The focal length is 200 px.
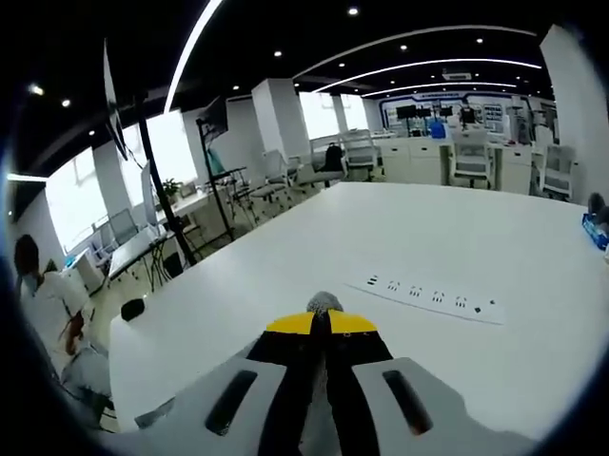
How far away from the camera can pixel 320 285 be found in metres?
0.37

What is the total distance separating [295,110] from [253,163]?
1.67 m

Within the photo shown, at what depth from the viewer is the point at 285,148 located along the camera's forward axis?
13.447 feet

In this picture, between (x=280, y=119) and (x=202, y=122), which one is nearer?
(x=202, y=122)

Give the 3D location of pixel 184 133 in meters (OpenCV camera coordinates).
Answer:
(-3.038, -2.082, 3.605)

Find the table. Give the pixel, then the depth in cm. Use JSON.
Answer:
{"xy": [313, 237], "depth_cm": 55.7}

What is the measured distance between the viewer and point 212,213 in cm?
279.0

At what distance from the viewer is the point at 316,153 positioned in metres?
2.88

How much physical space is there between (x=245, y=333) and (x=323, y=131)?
5.85 meters

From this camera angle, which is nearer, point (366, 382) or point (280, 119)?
point (366, 382)

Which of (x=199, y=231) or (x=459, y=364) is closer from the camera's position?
(x=459, y=364)

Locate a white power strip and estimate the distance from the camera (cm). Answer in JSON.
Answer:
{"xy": [434, 297], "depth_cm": 26.9}

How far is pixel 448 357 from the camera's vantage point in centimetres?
16.9

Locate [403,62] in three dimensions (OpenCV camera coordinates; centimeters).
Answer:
(219.6, -398.3, 340.4)

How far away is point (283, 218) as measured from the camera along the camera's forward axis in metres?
0.74

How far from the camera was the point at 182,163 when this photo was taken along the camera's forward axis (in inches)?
146.25

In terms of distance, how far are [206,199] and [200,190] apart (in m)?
1.02

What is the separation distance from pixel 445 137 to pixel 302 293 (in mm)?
3114

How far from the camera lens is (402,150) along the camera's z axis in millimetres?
2290

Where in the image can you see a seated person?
[48, 304]
